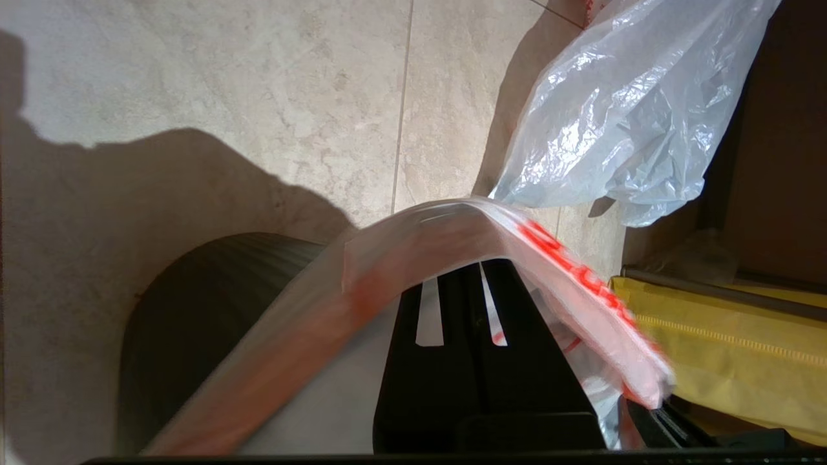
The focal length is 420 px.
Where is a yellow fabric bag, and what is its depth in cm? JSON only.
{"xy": [745, 351], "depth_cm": 58.8}
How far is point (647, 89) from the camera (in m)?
0.488
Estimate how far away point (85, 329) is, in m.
0.305
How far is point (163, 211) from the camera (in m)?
0.322
